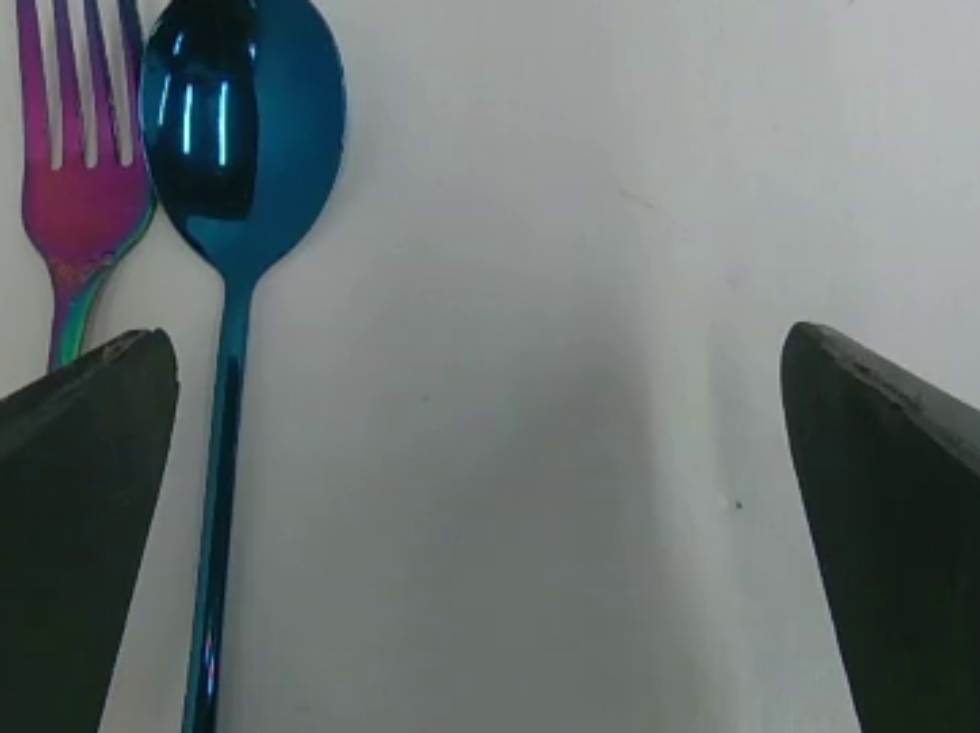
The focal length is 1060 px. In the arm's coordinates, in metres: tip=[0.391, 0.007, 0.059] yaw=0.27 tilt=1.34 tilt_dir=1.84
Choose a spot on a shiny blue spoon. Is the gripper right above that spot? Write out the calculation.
Shiny blue spoon: pixel (236, 139)
Going straight down, the gripper lands at: (477, 434)
Gap right in the image ≈ -0.043 m
Gap up in the image ≈ 0.049 m
Image right, in the arm's axes = (cos(yaw), sin(yaw)) = (cos(0.27), sin(0.27)) = (0.964, 0.267)
Image up, in the arm's axes = (-sin(yaw), cos(yaw)) = (-0.267, 0.964)
Move = gap right × image right + gap up × image up = -0.043 × (0.964, 0.267) + 0.049 × (-0.267, 0.964) = (-0.055, 0.036) m
New position = tip + move = (0.391, 0.007) + (-0.055, 0.036) = (0.336, 0.043) m
Distance to move = √((-0.055)² + 0.036²) = 0.066 m
Lined up (within 0.02 m)? 0.066 ≥ 0.02, so no
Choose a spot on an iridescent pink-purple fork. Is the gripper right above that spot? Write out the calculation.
Iridescent pink-purple fork: pixel (74, 85)
Going straight down, the gripper lands at: (477, 434)
Gap right in the image ≈ -0.081 m
Gap up in the image ≈ 0.070 m
Image right, in the arm's axes = (cos(yaw), sin(yaw)) = (cos(0.27), sin(0.27)) = (0.964, 0.267)
Image up, in the arm's axes = (-sin(yaw), cos(yaw)) = (-0.267, 0.964)
Move = gap right × image right + gap up × image up = -0.081 × (0.964, 0.267) + 0.070 × (-0.267, 0.964) = (-0.097, 0.046) m
New position = tip + move = (0.391, 0.007) + (-0.097, 0.046) = (0.294, 0.053) m
Distance to move = √((-0.097)² + 0.046²) = 0.107 m
Lined up (within 0.02 m)? 0.107 ≥ 0.02, so no
